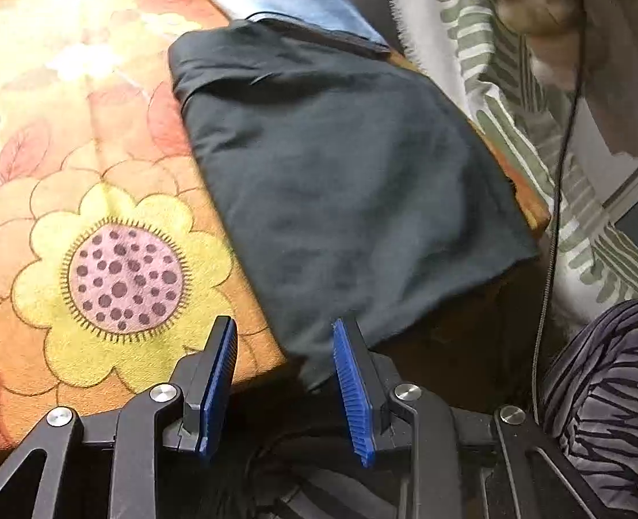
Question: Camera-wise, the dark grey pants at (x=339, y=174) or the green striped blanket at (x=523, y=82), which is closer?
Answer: The dark grey pants

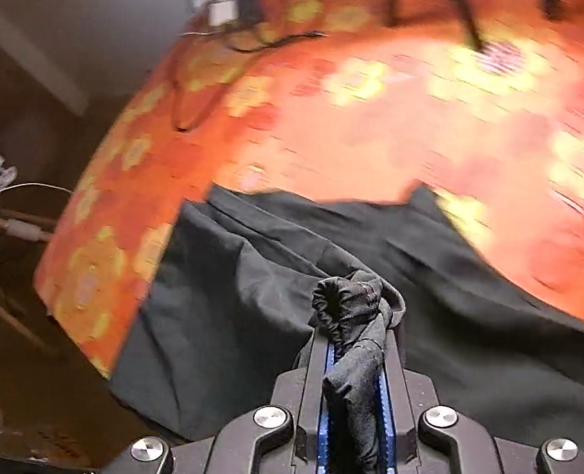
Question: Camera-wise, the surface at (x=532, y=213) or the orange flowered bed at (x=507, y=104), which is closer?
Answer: The surface at (x=532, y=213)

